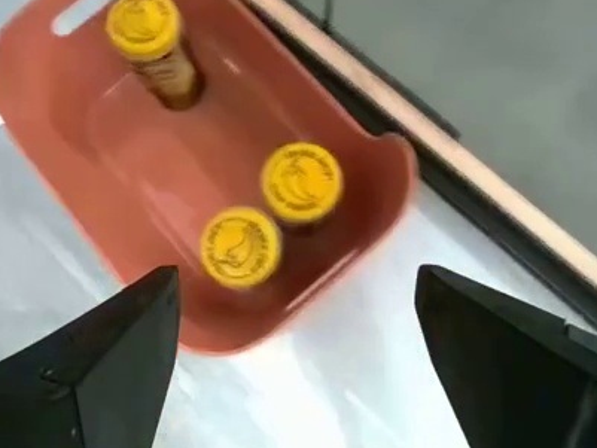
Q: If the gripper must move toward the yellow-capped spice jar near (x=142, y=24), should it shift left or right in this view?
A: left
Q: Would the yellow-capped spice jar mostly fit inside a crop of the image's left half?
A: yes
